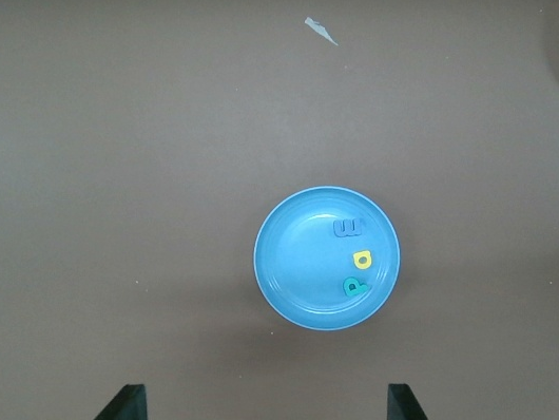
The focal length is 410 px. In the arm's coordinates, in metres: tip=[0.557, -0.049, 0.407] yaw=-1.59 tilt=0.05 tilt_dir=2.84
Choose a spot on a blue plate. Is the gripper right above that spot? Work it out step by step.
Blue plate: pixel (297, 261)
Spot straight below the gripper: (291, 243)
Offset right in the picture: about 0.008 m
Offset up in the picture: about -0.026 m
Picture right, in the arm's axes = (cos(yaw), sin(yaw)) = (cos(-1.59), sin(-1.59)) = (-0.019, -1.000)
Picture up, in the arm's axes = (-sin(yaw), cos(yaw)) = (1.000, -0.019)
Move = offset right * picture right + offset up * picture up = 0.008 * (-0.019, -1.000) + (-0.026) * (1.000, -0.019) = (-0.026, -0.008) m
New position = tip + move = (0.557, -0.049) + (-0.026, -0.008) = (0.531, -0.057) m
Length of the move = sqrt((-0.026)^2 + (-0.008)^2) = 0.027 m
Lined up (within 0.02 m)? 0.027 >= 0.02, so no
